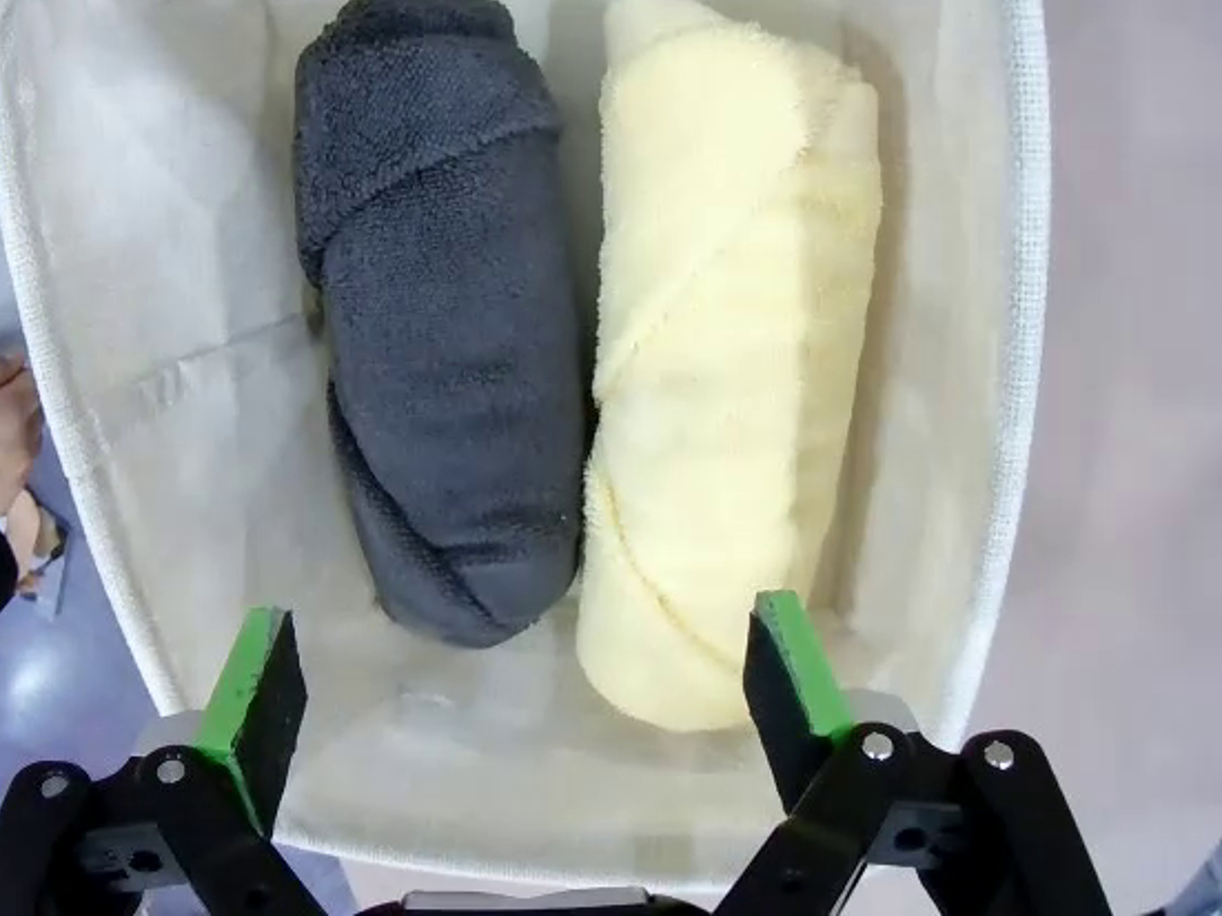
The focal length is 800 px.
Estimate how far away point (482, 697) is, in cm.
28.1
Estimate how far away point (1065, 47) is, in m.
0.213
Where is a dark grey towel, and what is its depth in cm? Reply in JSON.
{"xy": [431, 218], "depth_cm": 20.9}
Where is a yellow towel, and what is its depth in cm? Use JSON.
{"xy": [741, 178], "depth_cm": 19.4}
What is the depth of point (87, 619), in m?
1.646
